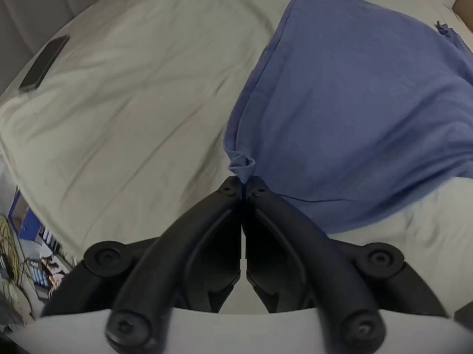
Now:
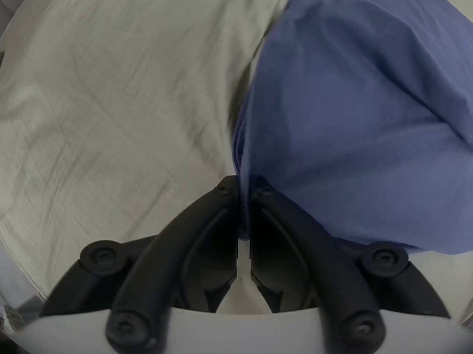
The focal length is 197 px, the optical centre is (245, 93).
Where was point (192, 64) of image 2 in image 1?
[240, 44]
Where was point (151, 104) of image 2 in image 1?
[219, 56]
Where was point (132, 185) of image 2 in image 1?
[206, 88]
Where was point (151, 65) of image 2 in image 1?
[218, 43]
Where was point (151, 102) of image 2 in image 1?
[219, 56]
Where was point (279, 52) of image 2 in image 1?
[281, 41]
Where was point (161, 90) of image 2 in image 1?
[225, 52]
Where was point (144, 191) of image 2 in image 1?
[213, 89]
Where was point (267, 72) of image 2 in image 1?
[276, 48]
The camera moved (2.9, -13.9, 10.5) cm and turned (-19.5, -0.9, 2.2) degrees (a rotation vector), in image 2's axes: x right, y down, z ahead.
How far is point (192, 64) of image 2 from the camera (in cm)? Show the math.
Same point in image 1: (240, 44)
Lens distortion: small
Corrected for the turn = (240, 44) rotated by (19.5, 0.9, -2.2) degrees = (239, -37)
Shift in y = -37 - 64 = -101 px
Pixels from centre = -37 - 93 = -130 px
Depth = (focal length · move down - pixels from centre · move ahead) / shift = (197 · (-13.9) - (-130) · 10.5) / (-101) = (-2738.3 - (-1365)) / (-101) = -1373.3 / (-101) = 13.6 cm
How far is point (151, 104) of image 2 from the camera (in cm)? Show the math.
Same point in image 1: (219, 56)
Lens distortion: too large to triangulate
Estimated depth ≈ 12.3 cm
